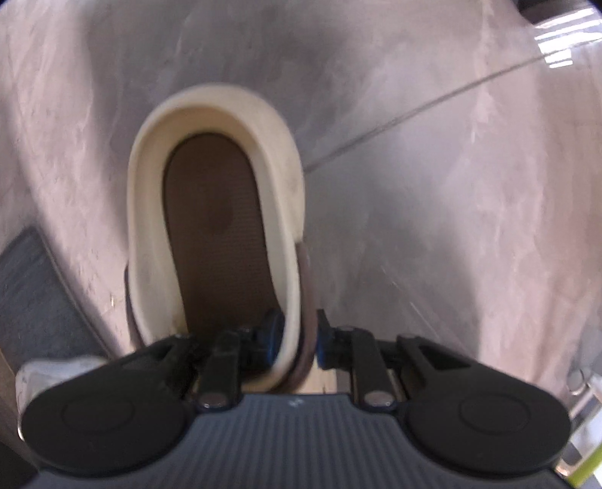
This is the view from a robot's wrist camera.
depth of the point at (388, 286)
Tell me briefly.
The point at (388, 286) sits 18.0 cm from the camera.

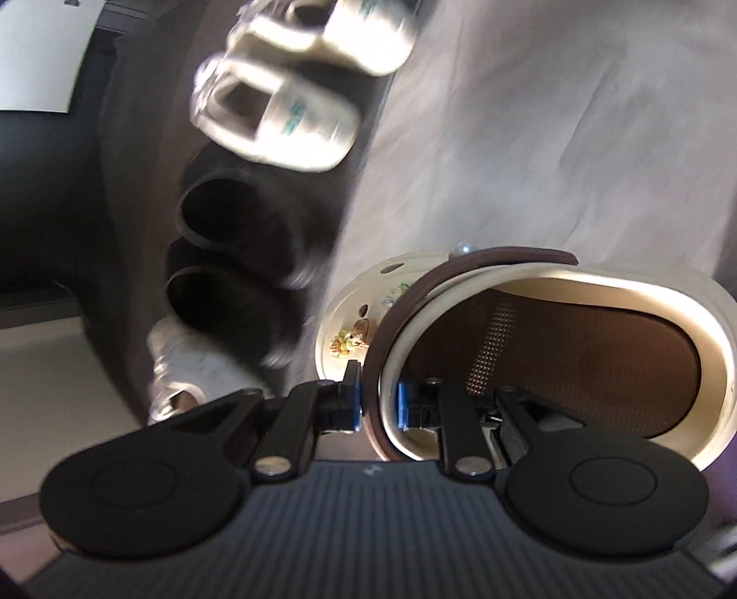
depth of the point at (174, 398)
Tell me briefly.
The point at (174, 398) sits 38.3 cm from the camera.

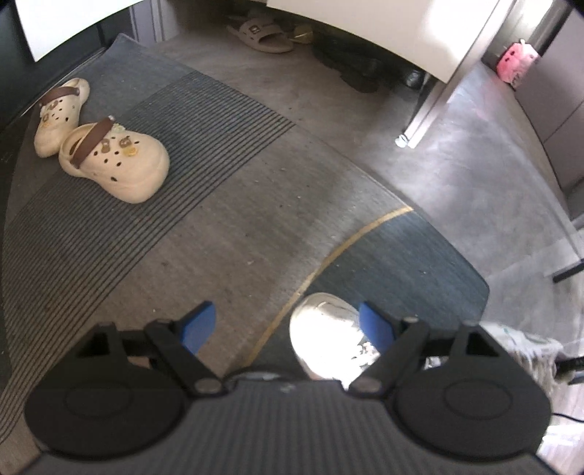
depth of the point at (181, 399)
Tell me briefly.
The point at (181, 399) sits 5.4 cm from the camera.

